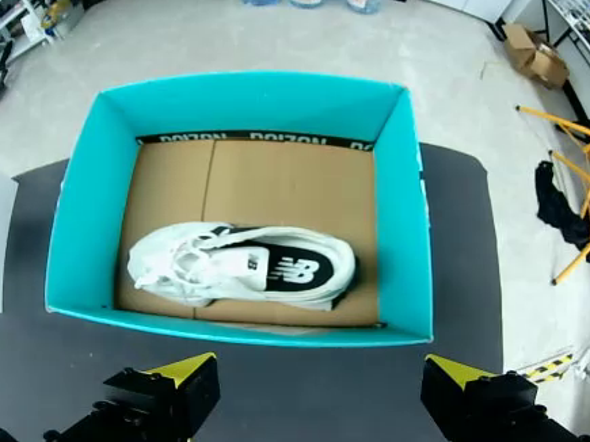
Operator: the shoe at <194, 263> how wide
Give it in centimeters.
Robot: Close to 7.8 cm.
Operator: What depth does the camera see the shoebox at <315, 152> at, in centimeters?
Robot: The camera is 41.8 cm from the shoebox at <315, 152>.
Operator: please estimate depth for the shoe at <194, 263>
Give it in centimeters.
Robot: 29.7 cm.
Operator: What depth would a depth sensor at the camera report for the teal box at <366, 114>, in centimeters?
Robot: The teal box at <366, 114> sits about 34.4 cm away.
